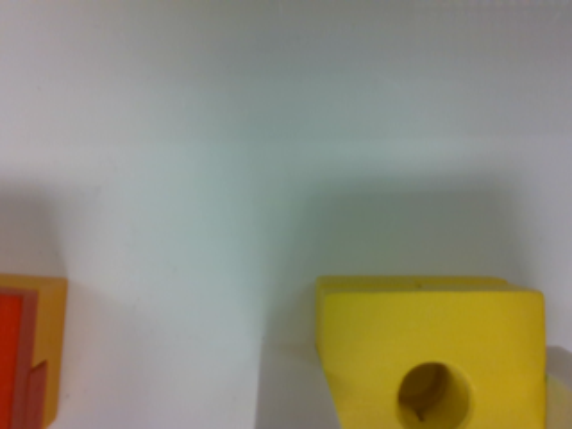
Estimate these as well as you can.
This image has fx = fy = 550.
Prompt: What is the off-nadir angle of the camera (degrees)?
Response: 2°

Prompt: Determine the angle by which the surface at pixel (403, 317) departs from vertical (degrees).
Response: 85°

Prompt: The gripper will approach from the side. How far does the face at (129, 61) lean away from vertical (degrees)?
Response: 90°

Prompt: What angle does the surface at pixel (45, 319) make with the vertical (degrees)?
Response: 0°

